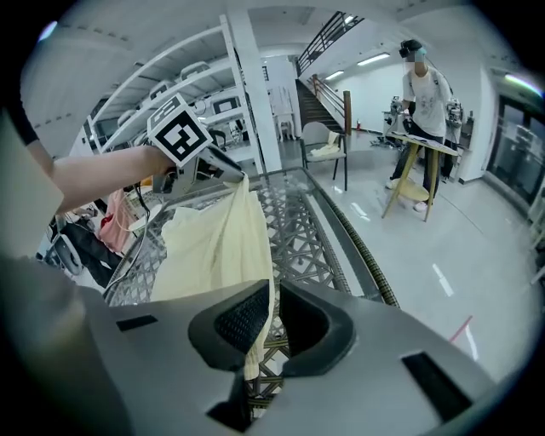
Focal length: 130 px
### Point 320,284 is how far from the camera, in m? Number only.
0.161

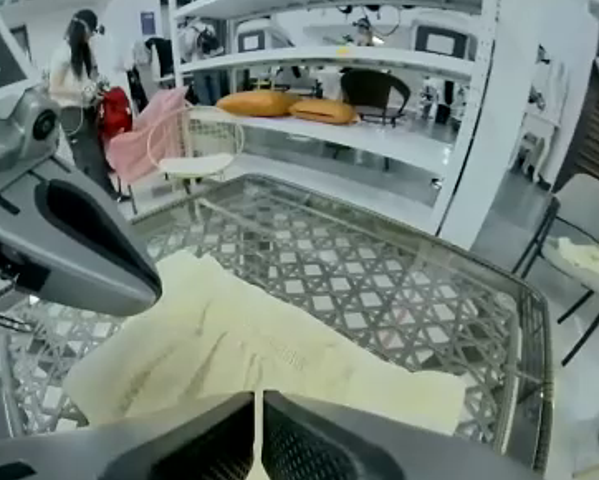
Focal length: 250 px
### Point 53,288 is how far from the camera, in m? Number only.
0.081

